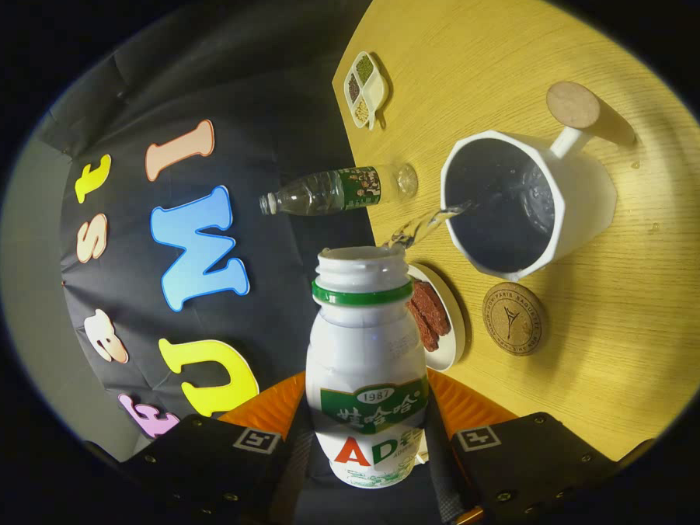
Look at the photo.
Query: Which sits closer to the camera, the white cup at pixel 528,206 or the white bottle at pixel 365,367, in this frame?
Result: the white bottle
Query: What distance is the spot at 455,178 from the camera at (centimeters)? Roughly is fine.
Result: 13cm
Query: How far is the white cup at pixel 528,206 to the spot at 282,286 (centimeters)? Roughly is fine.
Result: 61cm
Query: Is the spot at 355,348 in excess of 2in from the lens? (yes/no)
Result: yes
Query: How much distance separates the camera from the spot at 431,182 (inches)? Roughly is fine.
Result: 13in
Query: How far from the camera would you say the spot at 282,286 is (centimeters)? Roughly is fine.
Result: 66cm
